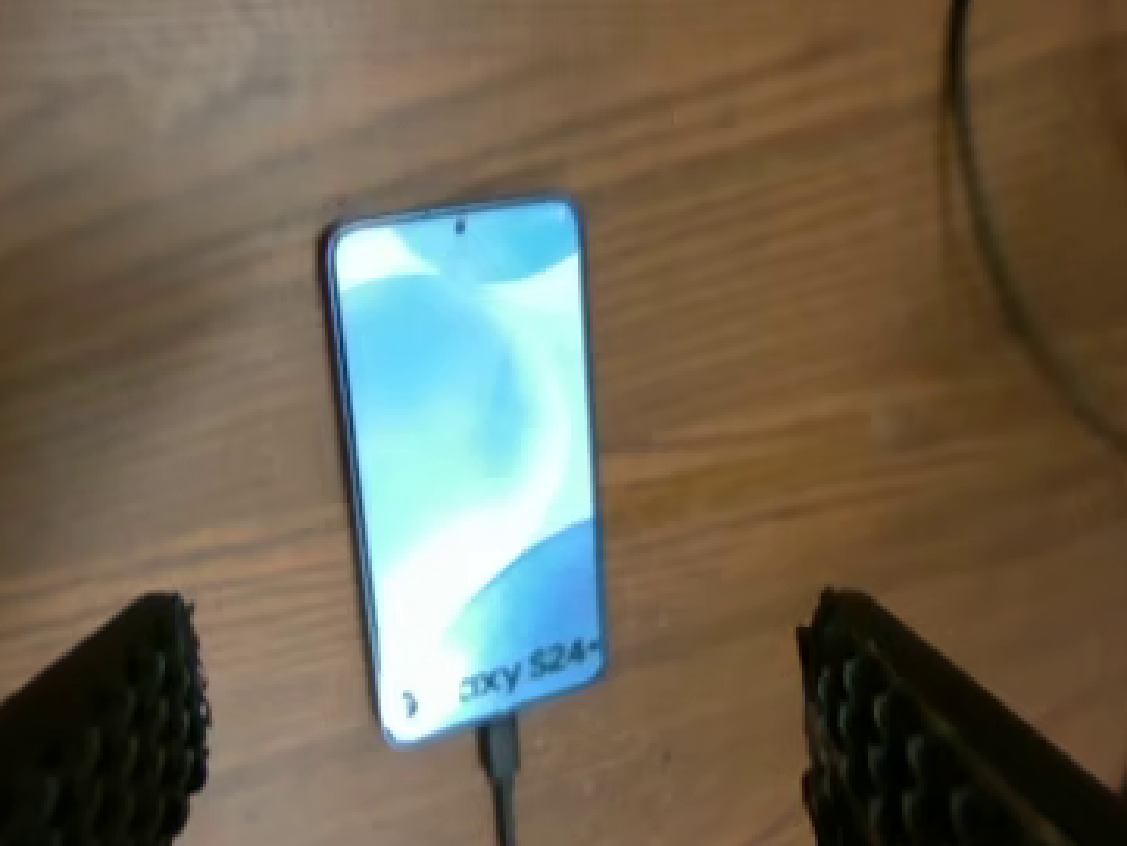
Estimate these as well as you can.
**Question:** What distance is the phone at (454, 279) from the camera at?
A) 7.6 inches
B) 5.3 inches
C) 15.8 inches
D) 11.0 inches
**Answer:** D

**Question:** The phone at (454, 279) less wide than 5 inches?
A) No
B) Yes
**Answer:** B

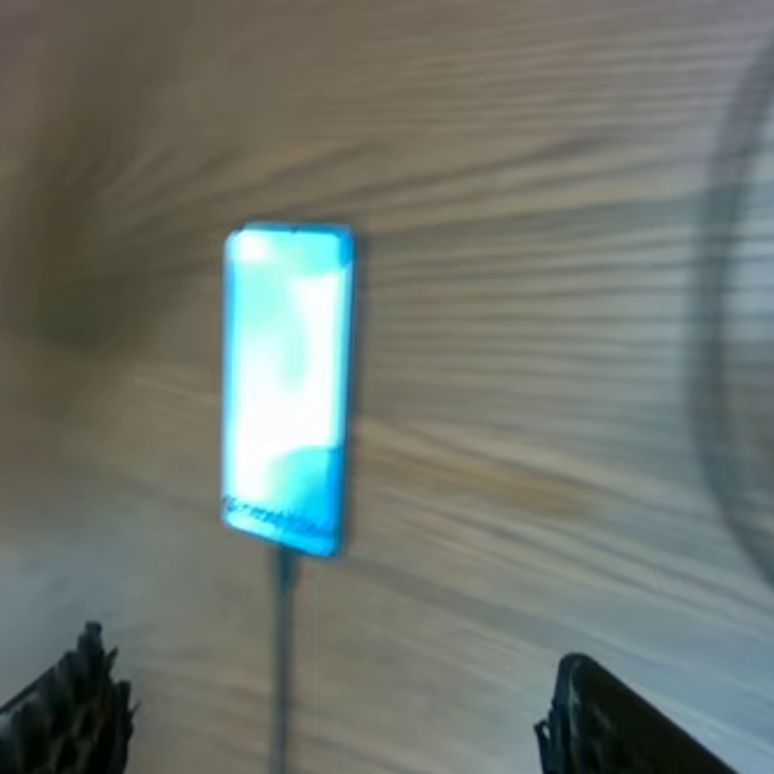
**Question:** What distance is the phone at (288, 263) from the camera at?
A) 14.1 inches
B) 24.5 inches
**Answer:** A

